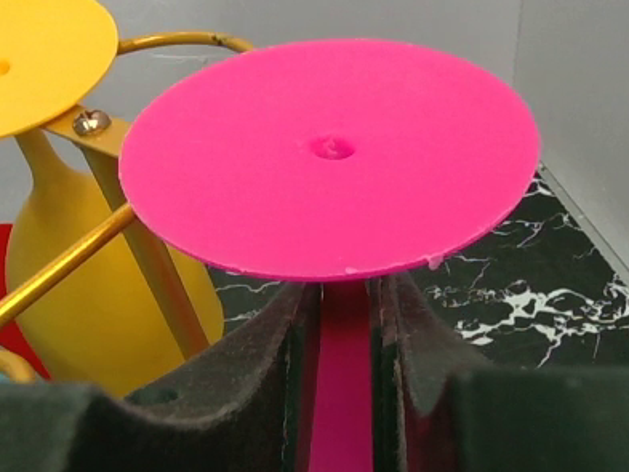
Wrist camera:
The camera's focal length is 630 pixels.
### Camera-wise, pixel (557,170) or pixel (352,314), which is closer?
pixel (352,314)

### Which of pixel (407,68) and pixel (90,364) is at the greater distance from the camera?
pixel (90,364)

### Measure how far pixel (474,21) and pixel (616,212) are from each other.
0.246 meters

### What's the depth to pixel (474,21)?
0.634 meters

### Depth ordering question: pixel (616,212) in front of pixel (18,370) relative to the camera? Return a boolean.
false

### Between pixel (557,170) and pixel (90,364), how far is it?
0.506 meters

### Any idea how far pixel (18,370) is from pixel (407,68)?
0.093 meters

